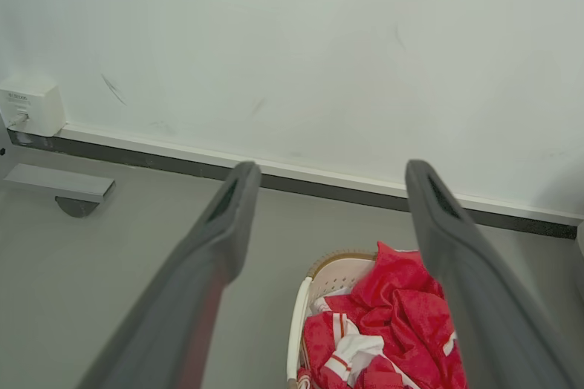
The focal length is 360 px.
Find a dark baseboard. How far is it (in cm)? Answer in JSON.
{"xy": [64, 146], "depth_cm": 72.1}
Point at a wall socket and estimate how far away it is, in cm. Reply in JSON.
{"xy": [27, 94], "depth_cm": 61.8}
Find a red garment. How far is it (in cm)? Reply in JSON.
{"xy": [394, 306], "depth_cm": 47.1}
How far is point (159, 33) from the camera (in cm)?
59.1
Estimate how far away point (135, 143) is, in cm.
71.3
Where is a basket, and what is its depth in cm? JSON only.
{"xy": [341, 269], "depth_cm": 49.7}
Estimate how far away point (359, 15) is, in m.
0.561
